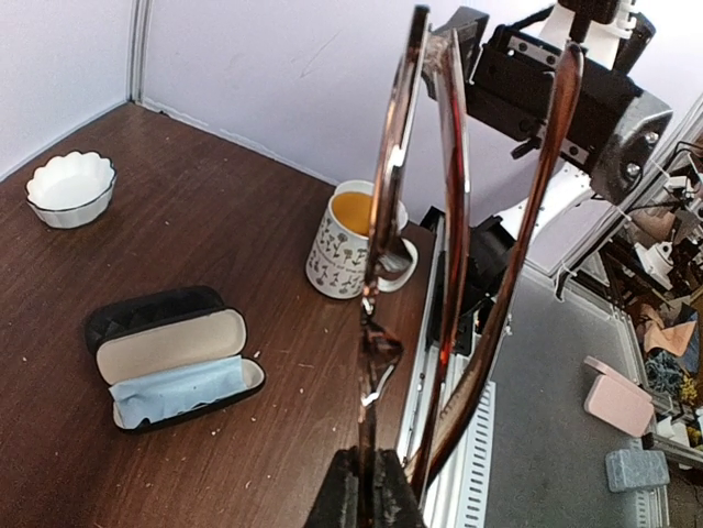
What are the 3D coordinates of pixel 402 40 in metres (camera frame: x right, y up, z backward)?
(0.067, 0.381, -0.518)

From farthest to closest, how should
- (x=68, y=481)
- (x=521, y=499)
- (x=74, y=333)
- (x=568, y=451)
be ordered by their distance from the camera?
(x=568, y=451), (x=521, y=499), (x=74, y=333), (x=68, y=481)

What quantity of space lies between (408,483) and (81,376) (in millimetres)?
380

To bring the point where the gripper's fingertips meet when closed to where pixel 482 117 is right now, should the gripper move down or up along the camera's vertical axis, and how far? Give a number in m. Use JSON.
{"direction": "up", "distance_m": 0.153}

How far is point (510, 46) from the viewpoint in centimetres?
19.1

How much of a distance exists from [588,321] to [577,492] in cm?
38.3

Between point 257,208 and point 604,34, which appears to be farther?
point 257,208

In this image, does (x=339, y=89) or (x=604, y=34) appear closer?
(x=604, y=34)

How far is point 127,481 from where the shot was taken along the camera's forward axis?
10.20 inches

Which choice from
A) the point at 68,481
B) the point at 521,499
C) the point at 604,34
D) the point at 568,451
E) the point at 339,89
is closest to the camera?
the point at 604,34

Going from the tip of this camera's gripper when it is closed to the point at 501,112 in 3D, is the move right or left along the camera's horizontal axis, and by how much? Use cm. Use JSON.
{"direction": "right", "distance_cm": 8.6}

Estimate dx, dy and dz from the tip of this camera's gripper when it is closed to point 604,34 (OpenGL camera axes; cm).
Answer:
(14.4, 19.5, -6.2)

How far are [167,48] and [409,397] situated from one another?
0.788 metres

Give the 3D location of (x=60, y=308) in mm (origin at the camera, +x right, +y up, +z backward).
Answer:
(-348, -39, -331)

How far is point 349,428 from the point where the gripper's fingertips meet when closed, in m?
0.309

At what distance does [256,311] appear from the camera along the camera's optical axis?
43.4cm

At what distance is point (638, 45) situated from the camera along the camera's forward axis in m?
0.182

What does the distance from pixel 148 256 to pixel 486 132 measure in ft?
1.865

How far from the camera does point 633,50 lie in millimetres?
186

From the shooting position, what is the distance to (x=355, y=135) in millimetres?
653

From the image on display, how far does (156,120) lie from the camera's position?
0.610m

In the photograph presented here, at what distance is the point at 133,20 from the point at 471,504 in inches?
39.04

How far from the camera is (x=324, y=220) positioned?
43.0 cm

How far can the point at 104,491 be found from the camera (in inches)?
9.56

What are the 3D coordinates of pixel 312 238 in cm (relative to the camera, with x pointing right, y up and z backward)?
(-7.3, 5.5, -54.9)

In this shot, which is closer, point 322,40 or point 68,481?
point 68,481

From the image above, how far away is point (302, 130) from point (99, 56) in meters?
0.450
